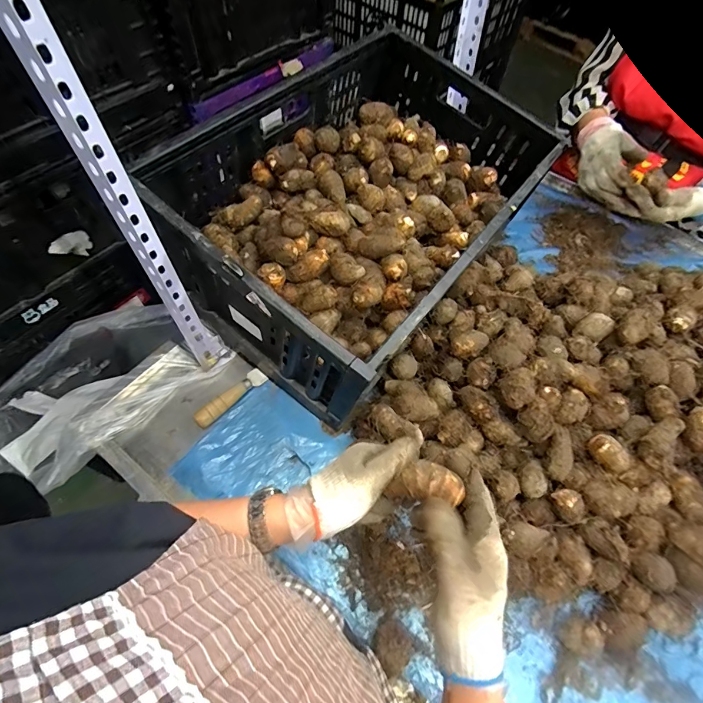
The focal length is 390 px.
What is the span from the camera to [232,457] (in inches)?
22.89

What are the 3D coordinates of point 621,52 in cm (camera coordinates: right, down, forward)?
(53.0, -58.7, 76.9)

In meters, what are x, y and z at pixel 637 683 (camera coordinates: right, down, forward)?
(0.344, 0.399, 0.472)

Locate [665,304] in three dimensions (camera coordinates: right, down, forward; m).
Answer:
(0.514, -0.077, 0.641)

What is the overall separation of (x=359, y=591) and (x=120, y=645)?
372mm

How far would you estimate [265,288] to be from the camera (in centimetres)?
43.8

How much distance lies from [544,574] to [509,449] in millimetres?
157

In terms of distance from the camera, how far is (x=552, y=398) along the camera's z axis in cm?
56.0

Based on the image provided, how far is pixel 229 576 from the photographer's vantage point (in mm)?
269

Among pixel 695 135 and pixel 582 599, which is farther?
pixel 695 135

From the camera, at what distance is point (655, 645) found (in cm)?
49.4

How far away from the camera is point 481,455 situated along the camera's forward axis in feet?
1.874

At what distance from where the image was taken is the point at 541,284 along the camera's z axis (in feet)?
2.195

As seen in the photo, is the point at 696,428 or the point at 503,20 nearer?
the point at 696,428

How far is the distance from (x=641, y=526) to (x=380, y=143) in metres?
0.674

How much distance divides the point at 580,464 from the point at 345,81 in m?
0.735

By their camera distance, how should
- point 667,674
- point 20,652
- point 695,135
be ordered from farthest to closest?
point 695,135 > point 667,674 > point 20,652

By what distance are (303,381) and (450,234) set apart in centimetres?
33.3

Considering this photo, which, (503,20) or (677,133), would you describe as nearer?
(677,133)

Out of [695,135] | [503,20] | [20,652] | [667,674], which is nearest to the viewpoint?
[20,652]

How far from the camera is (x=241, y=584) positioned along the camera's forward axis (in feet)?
0.886

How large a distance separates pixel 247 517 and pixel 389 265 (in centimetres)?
36.7

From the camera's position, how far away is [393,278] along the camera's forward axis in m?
0.560
